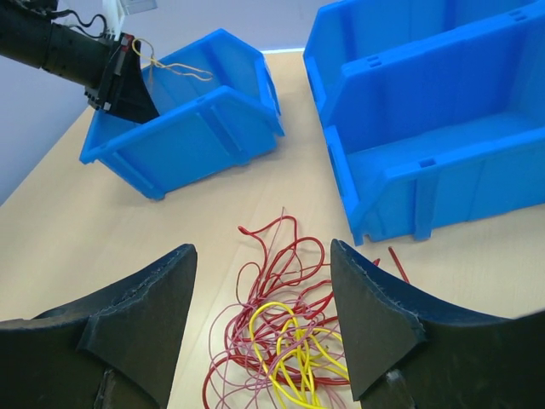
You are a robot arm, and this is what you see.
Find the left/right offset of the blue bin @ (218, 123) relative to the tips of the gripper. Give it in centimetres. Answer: left: 5.9
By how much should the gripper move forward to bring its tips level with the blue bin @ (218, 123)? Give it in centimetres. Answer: 24.8
